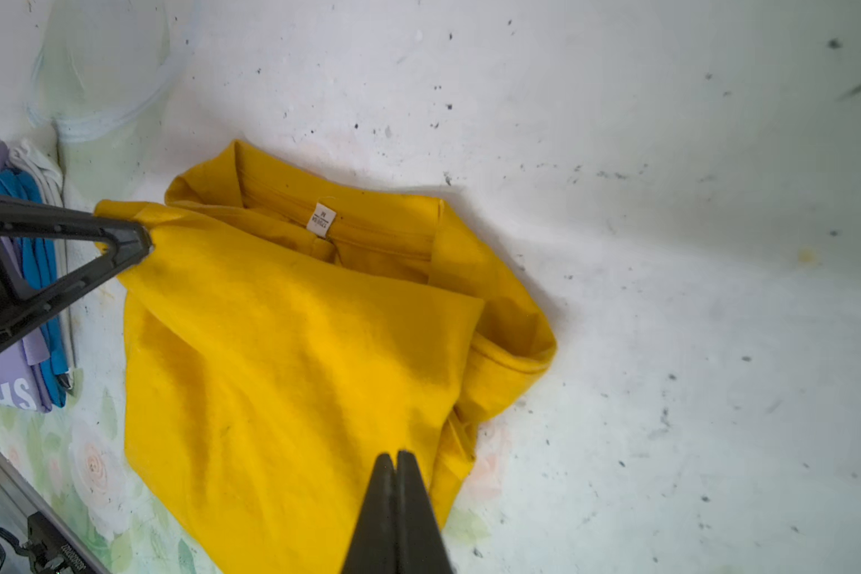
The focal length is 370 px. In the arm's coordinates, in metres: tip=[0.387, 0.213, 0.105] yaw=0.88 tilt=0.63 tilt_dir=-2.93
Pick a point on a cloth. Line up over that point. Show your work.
Cloth: at (314, 352)
Spot straight below the gripper: (457, 394)
Offset right in the image ≈ -0.058 m
Offset up in the image ≈ 0.008 m
Image right, in the arm's axes = (cos(yaw), sin(yaw)) = (cos(0.88), sin(0.88)) = (0.637, 0.771)
Image up, in the arm's axes = (-sin(yaw), cos(yaw)) = (-0.771, 0.637)
Move = offset right * image right + offset up * image up = -0.058 * (0.637, 0.771) + 0.008 * (-0.771, 0.637) = (-0.043, -0.040) m
Target = tip + move = (0.387, 0.213) + (-0.043, -0.040) = (0.344, 0.173) m
Length of the move = sqrt((-0.043)^2 + (-0.040)^2) = 0.059 m
Lined up already (within 0.02 m)? 0.059 >= 0.02, so no
